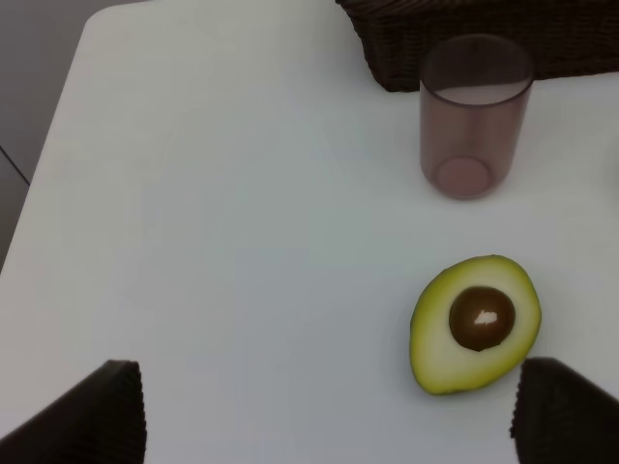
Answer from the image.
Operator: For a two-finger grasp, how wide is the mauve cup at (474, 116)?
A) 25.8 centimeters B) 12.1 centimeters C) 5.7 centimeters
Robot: C
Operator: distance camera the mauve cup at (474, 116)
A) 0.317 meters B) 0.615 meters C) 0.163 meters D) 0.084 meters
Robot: A
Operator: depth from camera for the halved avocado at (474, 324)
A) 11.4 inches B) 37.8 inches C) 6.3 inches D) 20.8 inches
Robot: A
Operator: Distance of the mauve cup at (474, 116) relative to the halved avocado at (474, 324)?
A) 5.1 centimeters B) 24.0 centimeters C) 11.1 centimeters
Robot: C
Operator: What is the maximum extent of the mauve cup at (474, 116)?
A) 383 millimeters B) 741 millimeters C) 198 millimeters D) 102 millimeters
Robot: D
